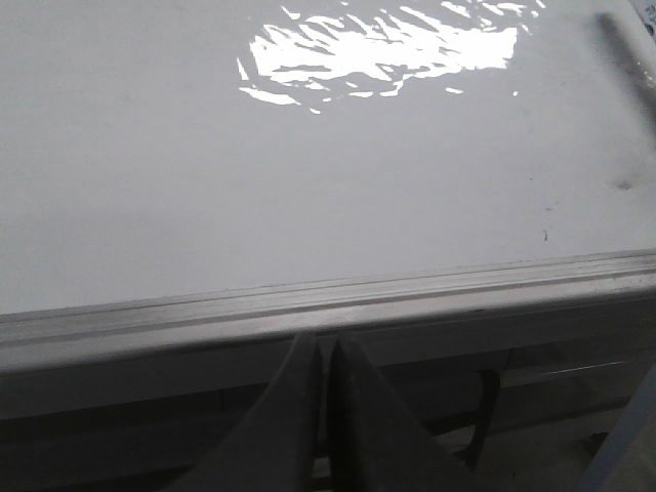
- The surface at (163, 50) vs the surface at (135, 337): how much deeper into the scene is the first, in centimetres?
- 3.8 centimetres
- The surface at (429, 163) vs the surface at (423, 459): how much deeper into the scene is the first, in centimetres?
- 15.6 centimetres
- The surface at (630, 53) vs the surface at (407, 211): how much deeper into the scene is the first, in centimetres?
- 3.3 centimetres
